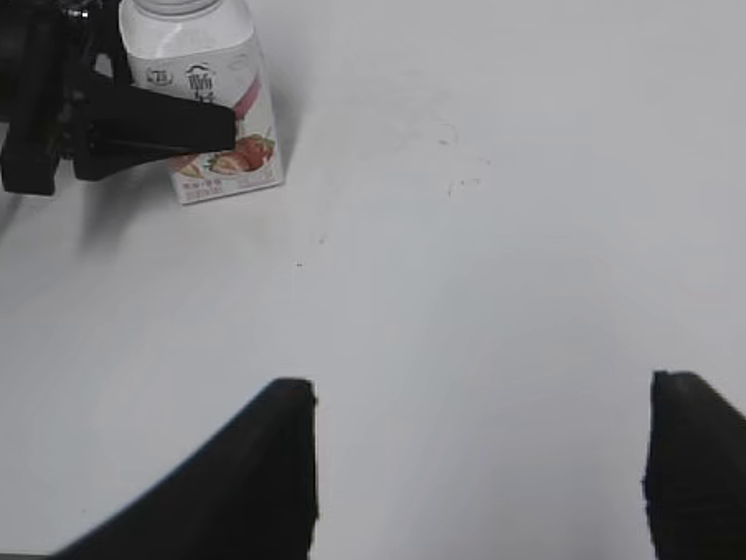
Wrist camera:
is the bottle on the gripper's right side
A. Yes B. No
B
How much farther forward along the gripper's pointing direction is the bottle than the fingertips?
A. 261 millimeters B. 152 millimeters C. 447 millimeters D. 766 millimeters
A
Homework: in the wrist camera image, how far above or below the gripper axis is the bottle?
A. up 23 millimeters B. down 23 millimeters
A
